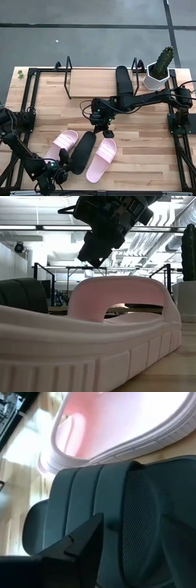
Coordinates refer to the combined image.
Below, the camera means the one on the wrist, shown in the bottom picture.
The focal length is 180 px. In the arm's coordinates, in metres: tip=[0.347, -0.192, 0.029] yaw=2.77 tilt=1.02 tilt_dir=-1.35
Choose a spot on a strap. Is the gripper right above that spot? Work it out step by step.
Strap: pixel (108, 495)
Where the gripper would land: (135, 522)
Error right in the picture ≈ -0.012 m
Error up in the picture ≈ 0.018 m
Picture right, in the arm's axes = (cos(yaw), sin(yaw)) = (cos(2.77), sin(2.77)) = (-0.932, 0.363)
Picture up, in the arm's axes = (-sin(yaw), cos(yaw)) = (-0.363, -0.932)
Move = error right * picture right + error up * picture up = -0.012 * (-0.932, 0.363) + 0.018 * (-0.363, -0.932) = (0.005, -0.021) m
Target = tip + move = (0.347, -0.192) + (0.005, -0.021) = (0.352, -0.213) m
Length of the move = sqrt(0.005^2 + (-0.021)^2) = 0.022 m
Lined up (within 0.02 m)? 0.022 >= 0.02, so no
